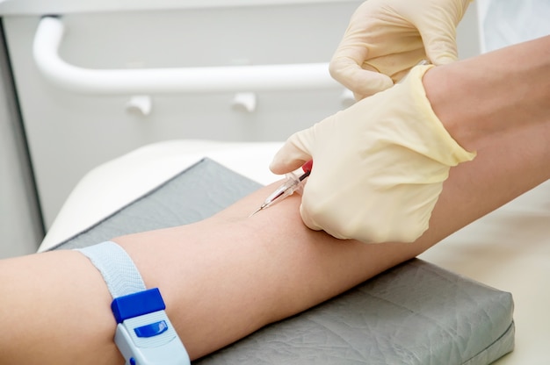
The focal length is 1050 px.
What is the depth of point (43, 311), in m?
0.684
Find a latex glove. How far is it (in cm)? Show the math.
Position in the image: (375, 165)
Opposite edges: (301, 214), (440, 123)
Size in pixels = √((440 - 301)² + (214 - 123)²) = 166 px
True size ≈ 11.8 cm
Depth = focal length · true size / size in pixels = 1050 · 11.8 / 166 = 74.6 cm
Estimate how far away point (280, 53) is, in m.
1.312
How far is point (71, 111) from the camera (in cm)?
137.9
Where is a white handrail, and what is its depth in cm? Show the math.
Position in the image: (167, 75)
Opposite edges: (38, 64), (338, 85)
Size in pixels = √((338 - 38)² + (85 - 64)²) = 301 px
True size ≈ 33.5 cm
Depth = focal length · true size / size in pixels = 1050 · 33.5 / 301 = 116.9 cm
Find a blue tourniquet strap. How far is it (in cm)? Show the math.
Position in the image: (115, 268)
Opposite edges: (93, 246), (137, 291)
Size in pixels = √((137 - 93)² + (291 - 246)²) = 63 px
True size ≈ 4.3 cm
Depth = focal length · true size / size in pixels = 1050 · 4.3 / 63 = 71.7 cm
